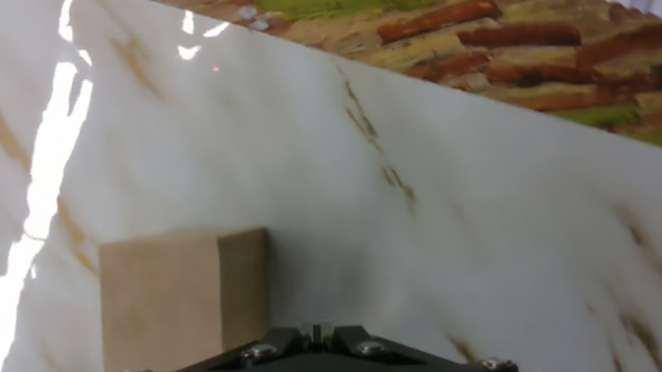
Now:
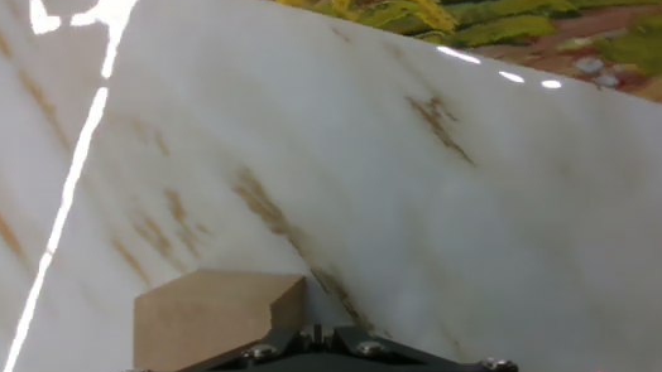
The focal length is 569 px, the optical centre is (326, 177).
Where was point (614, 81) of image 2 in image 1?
[265, 26]
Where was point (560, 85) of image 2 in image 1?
[221, 29]
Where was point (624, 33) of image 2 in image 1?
out of view
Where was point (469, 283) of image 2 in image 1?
[154, 196]
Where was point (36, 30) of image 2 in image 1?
out of view
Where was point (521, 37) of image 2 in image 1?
out of view
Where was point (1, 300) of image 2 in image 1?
out of view
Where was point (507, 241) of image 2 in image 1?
[183, 161]
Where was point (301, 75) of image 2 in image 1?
[33, 21]
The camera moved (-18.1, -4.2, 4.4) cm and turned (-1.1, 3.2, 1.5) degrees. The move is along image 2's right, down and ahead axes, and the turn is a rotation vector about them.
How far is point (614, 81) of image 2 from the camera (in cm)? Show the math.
In image 1: (265, 26)
Lens distortion: small
Corrected for the turn = (265, 26) rotated by (1.1, -3.2, -1.5) degrees = (228, 15)
Disparity in x = 228 - 614 = -386 px
Pixels from centre = 228 - 326 = -98 px
Depth = (focal length · move right - pixels from centre · move ahead) / disparity = (569 · (-18.1) - (-98) · 4.4) / (-386) = (-10298.9 - (-431.2)) / (-386) = -9867.7 / (-386) = 25.6 cm
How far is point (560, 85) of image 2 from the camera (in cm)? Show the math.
In image 1: (221, 29)
Lens distortion: small
Corrected for the turn = (221, 29) rotated by (1.1, -3.2, -1.5) degrees = (183, 19)
Disparity in x = 183 - 560 = -377 px
Pixels from centre = 183 - 326 = -143 px
Depth = (focal length · move right - pixels from centre · move ahead) / disparity = (569 · (-18.1) - (-143) · 4.4) / (-377) = (-10298.9 - (-629.2)) / (-377) = -9669.7 / (-377) = 25.6 cm
